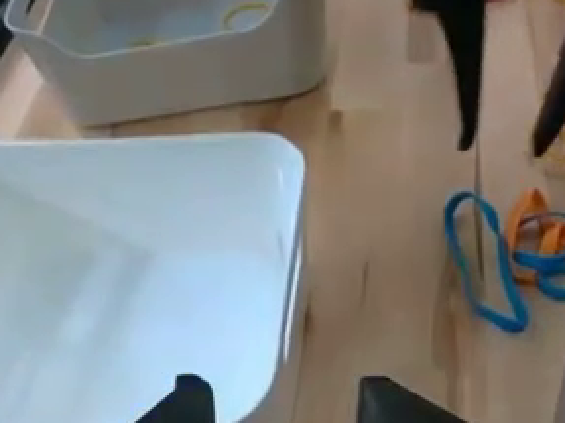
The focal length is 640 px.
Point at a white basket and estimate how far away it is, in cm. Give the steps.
Pixel: (213, 52)
Endpoints: (10, 28), (323, 28)
Size in pixels = 323 − 10 = 313 px
Real size ≈ 19.4 cm
Distance = focal length × real size / size in pixels = 640 × 19.4 / 313 = 39.7 cm
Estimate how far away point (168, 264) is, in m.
0.35
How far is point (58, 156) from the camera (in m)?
0.31
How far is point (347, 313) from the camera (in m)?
0.31
